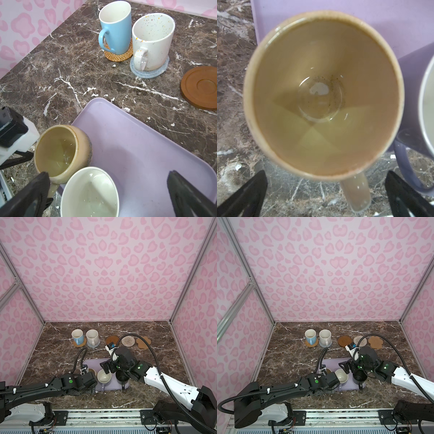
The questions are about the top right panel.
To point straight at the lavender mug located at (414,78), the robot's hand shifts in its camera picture up.
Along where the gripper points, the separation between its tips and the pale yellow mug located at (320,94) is 0.07 meters.
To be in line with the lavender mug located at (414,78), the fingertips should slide 0.06 meters right.
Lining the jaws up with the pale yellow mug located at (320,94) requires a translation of 0.00 meters left and 0.04 meters up.
